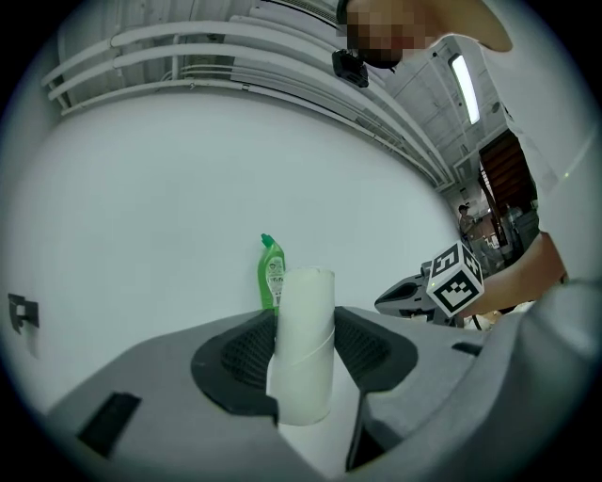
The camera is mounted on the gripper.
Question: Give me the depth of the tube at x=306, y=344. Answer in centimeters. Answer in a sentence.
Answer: The distance between the lens and the tube at x=306, y=344 is 9.3cm.

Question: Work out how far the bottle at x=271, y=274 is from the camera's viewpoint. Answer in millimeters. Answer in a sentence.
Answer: The bottle at x=271, y=274 sits 378mm from the camera.

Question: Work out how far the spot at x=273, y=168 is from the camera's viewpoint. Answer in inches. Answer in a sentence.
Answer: Measured from the camera, the spot at x=273, y=168 is 22.9in away.

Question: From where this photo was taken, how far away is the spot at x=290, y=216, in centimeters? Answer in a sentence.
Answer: From where the picture was taken, the spot at x=290, y=216 is about 52.6cm away.

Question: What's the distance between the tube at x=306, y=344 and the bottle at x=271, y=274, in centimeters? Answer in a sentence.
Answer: The tube at x=306, y=344 and the bottle at x=271, y=274 are 29.8cm apart.

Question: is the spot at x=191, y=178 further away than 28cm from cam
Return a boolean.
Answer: true

